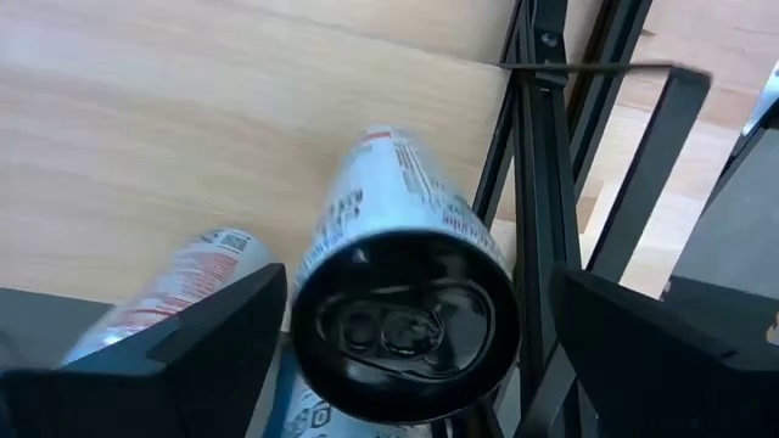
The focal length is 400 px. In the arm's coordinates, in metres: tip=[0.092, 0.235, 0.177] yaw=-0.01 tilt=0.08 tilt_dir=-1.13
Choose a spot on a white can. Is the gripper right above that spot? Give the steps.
White can: pixel (402, 303)
Where the gripper would land: (423, 286)
Offset right in the image ≈ -0.006 m
Offset up in the image ≈ 0.003 m
Image right, in the arm's axes = (cos(yaw), sin(yaw)) = (cos(-0.01), sin(-0.01)) = (1.000, -0.010)
Image up, in the arm's axes = (-sin(yaw), cos(yaw)) = (0.010, 1.000)
Move = offset right × image right + offset up × image up = -0.006 × (1.000, -0.010) + 0.003 × (0.010, 1.000) = (-0.006, 0.003) m
New position = tip + move = (0.092, 0.235) + (-0.006, 0.003) = (0.086, 0.238) m
Distance to move = √((-0.006)² + 0.003²) = 0.007 m
Lined up (within 0.02 m)? 0.007 < 0.02, so yes
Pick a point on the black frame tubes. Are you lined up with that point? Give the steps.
Black frame tubes: pixel (534, 219)
Where the gripper would land: (423, 286)
Offset right in the image ≈ 0.060 m
Offset up in the image ≈ -0.013 m (measured in the arm's xy plane; from this camera angle, the point appears above the landing spot)
Image right, in the arm's axes = (cos(yaw), sin(yaw)) = (cos(-0.01), sin(-0.01)) = (1.000, -0.010)
Image up, in the arm's axes = (-sin(yaw), cos(yaw)) = (0.010, 1.000)
Move = offset right × image right + offset up × image up = 0.060 × (1.000, -0.010) + (-0.013) × (0.010, 1.000) = (0.060, -0.014) m
New position = tip + move = (0.092, 0.235) + (0.060, -0.014) = (0.152, 0.221) m
Distance to move = √(0.060² + (-0.014)²) = 0.062 m
Lined up (within 0.02 m)? 0.062 ≥ 0.02, so no
